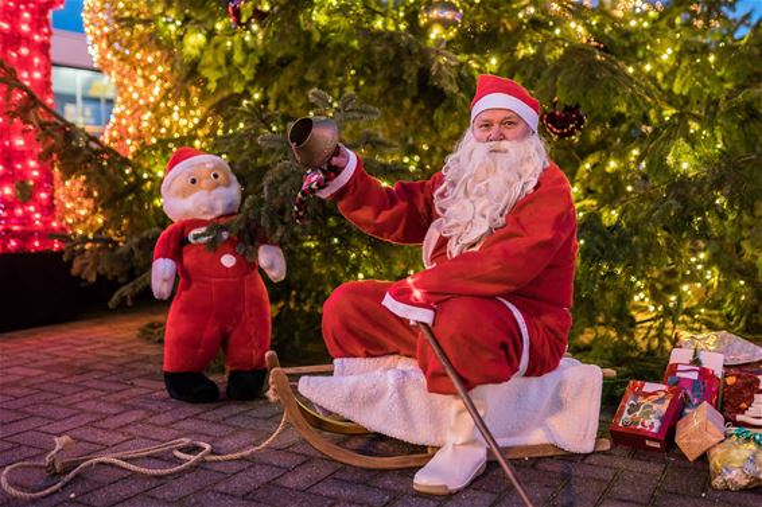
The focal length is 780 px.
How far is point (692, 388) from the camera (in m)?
3.553
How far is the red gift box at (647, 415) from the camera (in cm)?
339.6
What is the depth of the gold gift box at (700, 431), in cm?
321.1
